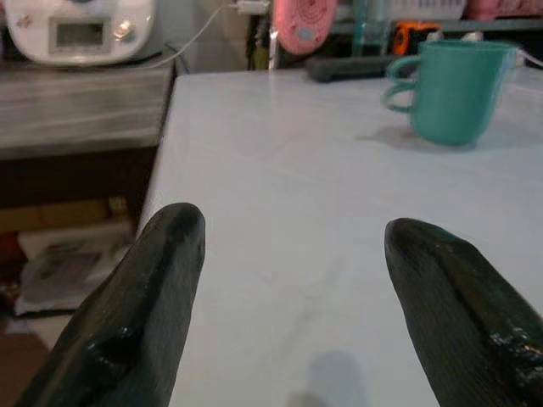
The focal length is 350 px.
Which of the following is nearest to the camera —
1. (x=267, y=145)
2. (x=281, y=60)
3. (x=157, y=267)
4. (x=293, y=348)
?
(x=157, y=267)

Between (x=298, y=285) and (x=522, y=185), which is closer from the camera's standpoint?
(x=298, y=285)

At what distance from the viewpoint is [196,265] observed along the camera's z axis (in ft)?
0.311

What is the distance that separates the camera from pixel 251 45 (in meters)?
0.899

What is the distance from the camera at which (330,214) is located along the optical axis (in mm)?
239

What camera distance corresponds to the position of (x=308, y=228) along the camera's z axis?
0.738ft

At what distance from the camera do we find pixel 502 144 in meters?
0.347

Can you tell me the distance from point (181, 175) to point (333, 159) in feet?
0.448

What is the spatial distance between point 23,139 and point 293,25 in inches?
18.35

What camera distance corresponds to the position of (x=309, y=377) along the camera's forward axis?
136 mm

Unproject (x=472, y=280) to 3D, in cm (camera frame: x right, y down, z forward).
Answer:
(3.9, 1.5, 6.6)

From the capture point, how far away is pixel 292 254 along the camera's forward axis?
0.202m

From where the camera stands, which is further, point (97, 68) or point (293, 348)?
point (97, 68)

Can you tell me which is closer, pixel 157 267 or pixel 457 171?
pixel 157 267

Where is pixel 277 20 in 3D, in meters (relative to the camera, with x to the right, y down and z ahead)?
(0.009, -0.326, 0.616)

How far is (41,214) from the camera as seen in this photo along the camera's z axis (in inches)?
36.08

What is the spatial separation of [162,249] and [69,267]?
3.102ft

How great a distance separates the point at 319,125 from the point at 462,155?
15.5cm

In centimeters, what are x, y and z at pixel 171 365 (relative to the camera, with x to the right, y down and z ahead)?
(-2.1, 3.5, 7.3)

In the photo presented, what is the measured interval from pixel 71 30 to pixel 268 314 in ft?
2.522

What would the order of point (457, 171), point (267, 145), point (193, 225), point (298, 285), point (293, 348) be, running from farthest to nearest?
point (267, 145) → point (457, 171) → point (298, 285) → point (293, 348) → point (193, 225)

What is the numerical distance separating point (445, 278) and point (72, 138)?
1.371 feet

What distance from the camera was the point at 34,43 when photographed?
67.9cm
